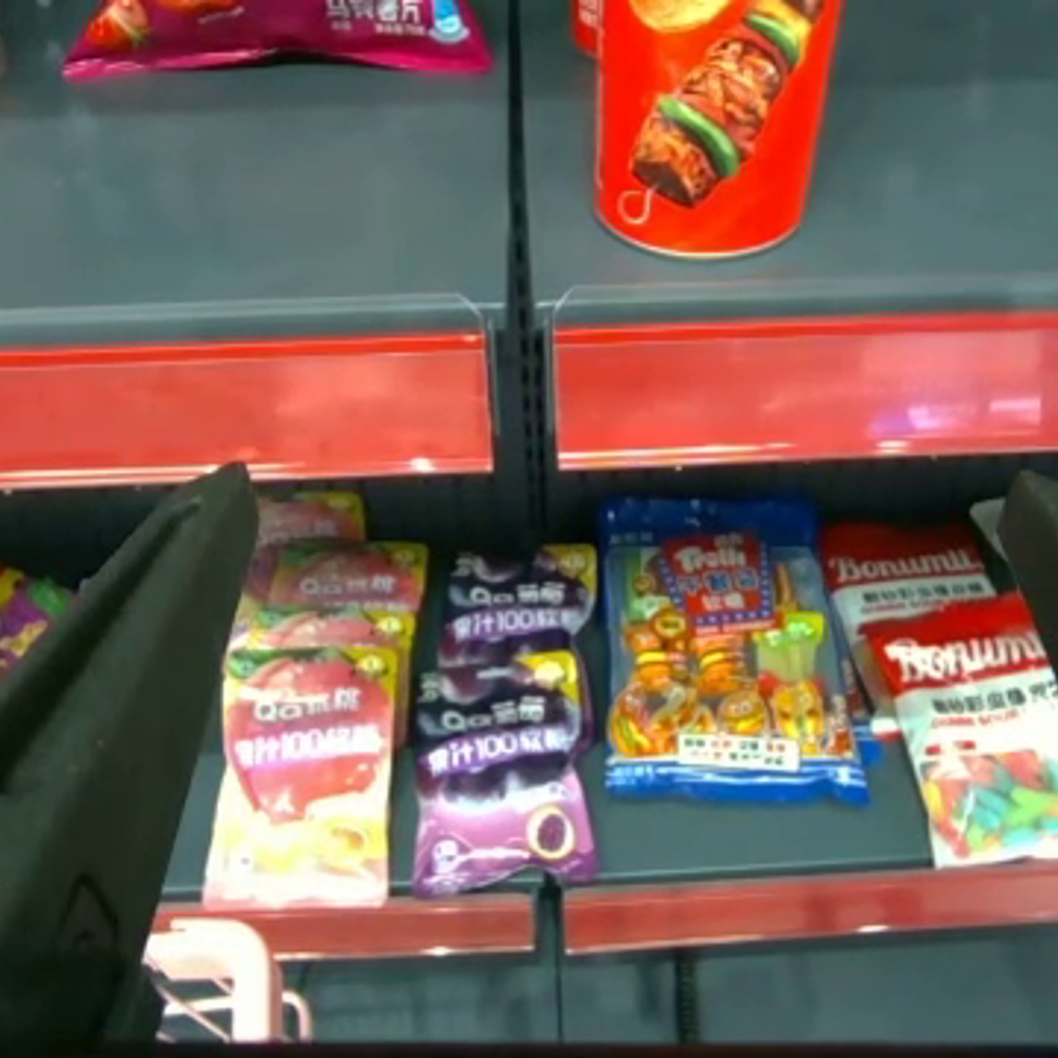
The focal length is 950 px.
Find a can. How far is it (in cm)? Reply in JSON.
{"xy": [712, 63], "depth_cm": 23.9}
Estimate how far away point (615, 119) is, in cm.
26.6
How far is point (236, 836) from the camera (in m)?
0.576
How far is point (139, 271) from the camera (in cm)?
27.4
